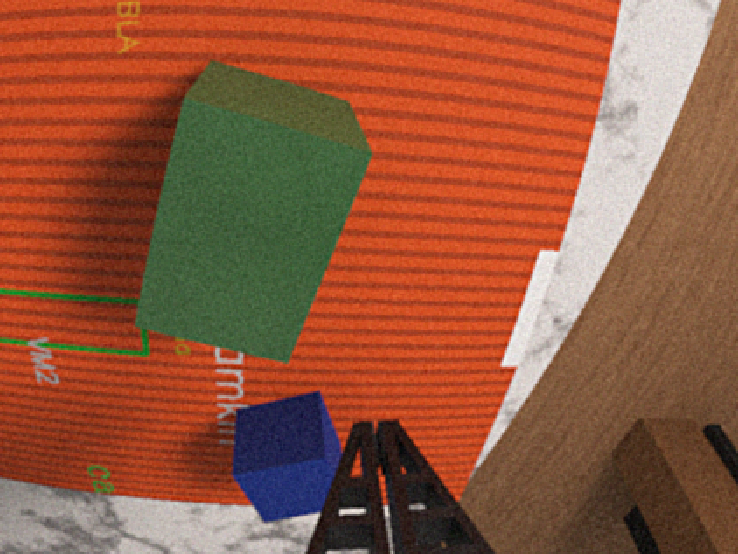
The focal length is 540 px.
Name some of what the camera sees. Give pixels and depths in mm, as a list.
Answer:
- block (250,212): 147 mm
- cube (285,455): 234 mm

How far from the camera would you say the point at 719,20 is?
0.85 m

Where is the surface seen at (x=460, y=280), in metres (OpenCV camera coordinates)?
(0.041, 0.002, 0.240)

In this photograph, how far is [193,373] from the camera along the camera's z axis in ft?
0.82

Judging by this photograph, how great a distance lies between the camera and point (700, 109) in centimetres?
95.4

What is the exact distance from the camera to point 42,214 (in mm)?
194

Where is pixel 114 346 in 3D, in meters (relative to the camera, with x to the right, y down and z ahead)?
(-0.119, 0.034, 0.235)

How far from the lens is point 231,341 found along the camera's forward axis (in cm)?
17.0

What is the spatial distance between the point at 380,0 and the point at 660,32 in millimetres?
121

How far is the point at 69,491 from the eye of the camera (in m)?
0.29

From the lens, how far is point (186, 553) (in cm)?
34.4

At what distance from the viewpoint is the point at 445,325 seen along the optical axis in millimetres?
253
